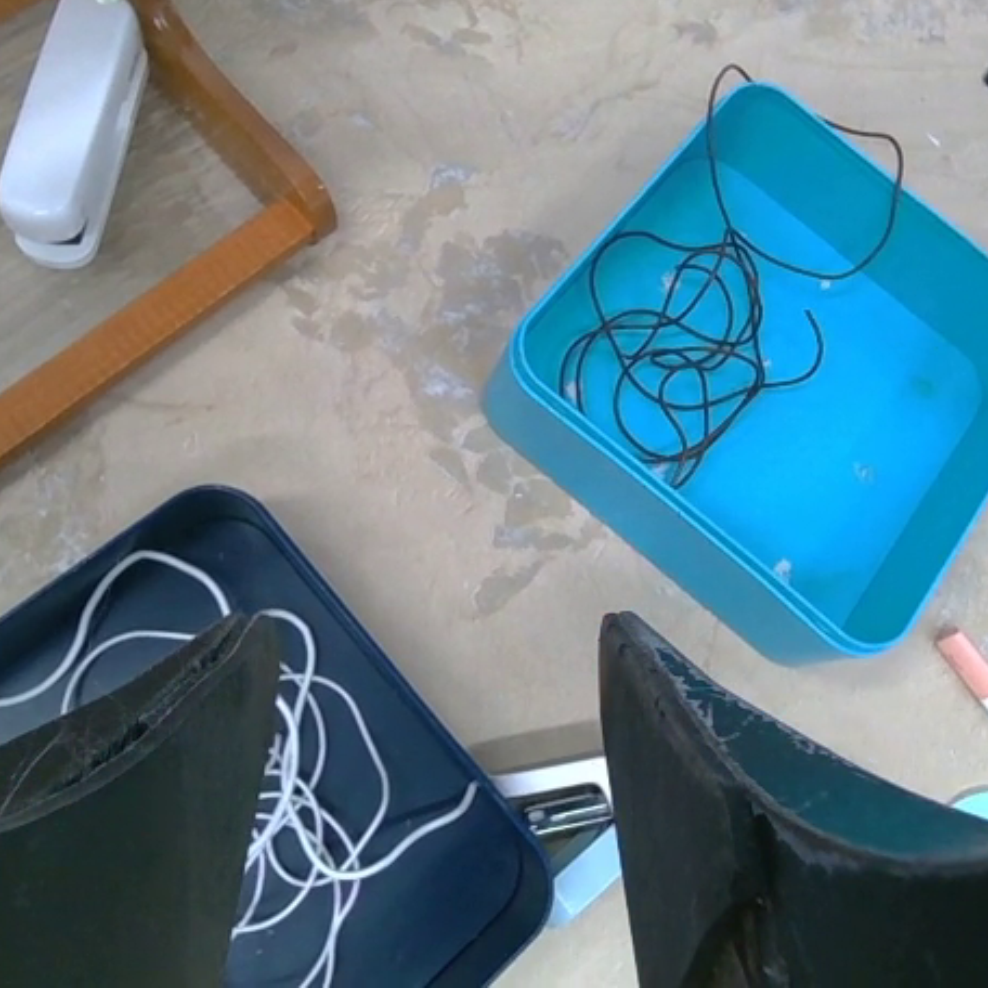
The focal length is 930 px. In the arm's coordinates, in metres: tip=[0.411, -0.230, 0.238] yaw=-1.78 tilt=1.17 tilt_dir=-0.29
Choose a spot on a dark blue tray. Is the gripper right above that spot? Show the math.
Dark blue tray: at (447, 917)
Going straight down, the gripper lands at: (360, 725)
Offset right in the picture ≈ 0.034 m
Offset up in the picture ≈ -0.067 m
Picture right, in the arm's axes = (cos(yaw), sin(yaw)) = (cos(-1.78), sin(-1.78)) = (-0.208, -0.978)
Picture up, in the arm's axes = (-sin(yaw), cos(yaw)) = (0.978, -0.208)
Move = offset right * picture right + offset up * picture up = 0.034 * (-0.208, -0.978) + (-0.067) * (0.978, -0.208) = (-0.073, -0.019) m
New position = tip + move = (0.411, -0.230) + (-0.073, -0.019) = (0.338, -0.249) m
Distance to move = sqrt((-0.073)^2 + (-0.019)^2) = 0.075 m
Lined up (within 0.02 m)? 0.075 >= 0.02, so no
